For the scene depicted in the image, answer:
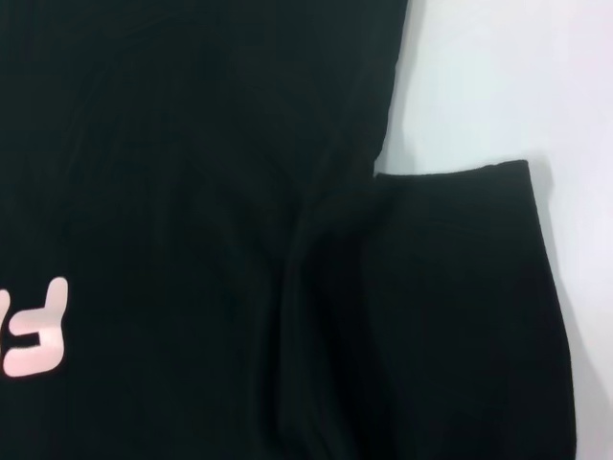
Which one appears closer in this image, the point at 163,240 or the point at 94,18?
the point at 163,240

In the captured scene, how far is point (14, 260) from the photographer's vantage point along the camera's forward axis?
0.308 m

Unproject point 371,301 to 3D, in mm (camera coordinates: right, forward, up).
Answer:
(24, 234, -28)

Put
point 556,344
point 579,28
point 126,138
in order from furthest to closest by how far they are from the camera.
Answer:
point 126,138 → point 579,28 → point 556,344

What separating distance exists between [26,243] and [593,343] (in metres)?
0.272

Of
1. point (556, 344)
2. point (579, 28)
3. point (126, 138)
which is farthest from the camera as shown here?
point (126, 138)

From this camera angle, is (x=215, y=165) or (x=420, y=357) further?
(x=215, y=165)

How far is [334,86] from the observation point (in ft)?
0.917

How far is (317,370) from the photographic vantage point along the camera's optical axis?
230 mm

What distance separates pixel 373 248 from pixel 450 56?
98 mm

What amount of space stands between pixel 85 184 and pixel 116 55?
8.3 cm

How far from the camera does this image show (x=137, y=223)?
11.40 inches

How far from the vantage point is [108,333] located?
0.893 feet

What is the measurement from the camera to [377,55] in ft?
0.909

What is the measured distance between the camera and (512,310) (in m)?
0.216

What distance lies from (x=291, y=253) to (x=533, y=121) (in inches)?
4.53

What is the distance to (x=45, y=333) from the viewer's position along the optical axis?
284 millimetres

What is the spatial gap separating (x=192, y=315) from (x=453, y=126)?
14.2 cm

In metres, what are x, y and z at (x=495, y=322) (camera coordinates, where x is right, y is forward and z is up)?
(0.068, 0.217, -0.034)

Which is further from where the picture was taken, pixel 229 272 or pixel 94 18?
pixel 94 18

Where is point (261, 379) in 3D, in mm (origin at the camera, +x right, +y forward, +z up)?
(-21, 238, -61)

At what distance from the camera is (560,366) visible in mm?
204

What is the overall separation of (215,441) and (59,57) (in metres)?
0.254
